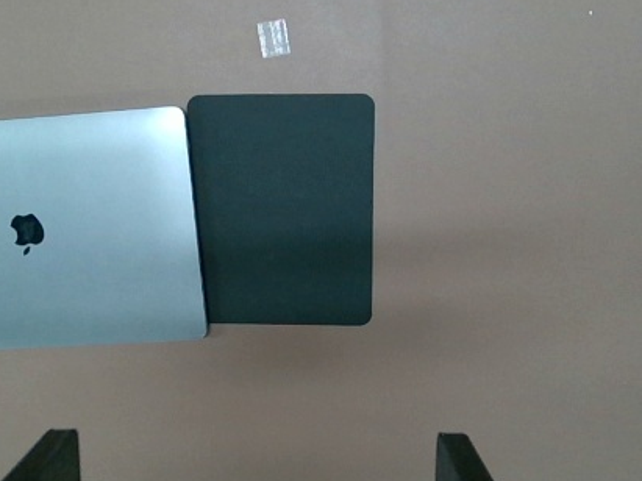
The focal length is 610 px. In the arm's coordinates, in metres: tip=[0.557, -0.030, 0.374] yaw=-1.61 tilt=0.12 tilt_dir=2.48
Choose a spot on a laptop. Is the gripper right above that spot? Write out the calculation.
Laptop: at (36, 230)
Going straight down, the gripper lands at: (315, 209)
Gap right in the image ≈ -0.248 m
Gap up in the image ≈ -0.014 m
Image right, in the arm's axes = (cos(yaw), sin(yaw)) = (cos(-1.61), sin(-1.61)) = (-0.039, -0.999)
Image up, in the arm's axes = (-sin(yaw), cos(yaw)) = (0.999, -0.039)
Move = gap right × image right + gap up × image up = -0.248 × (-0.039, -0.999) + (-0.014) × (0.999, -0.039) = (-0.004, 0.248) m
Goal = tip + move = (0.557, -0.030) + (-0.004, 0.248) = (0.553, 0.218) m
Length of the move = √((-0.004)² + 0.248²) = 0.248 m
Lined up (within 0.02 m)? 0.248 ≥ 0.02, so no
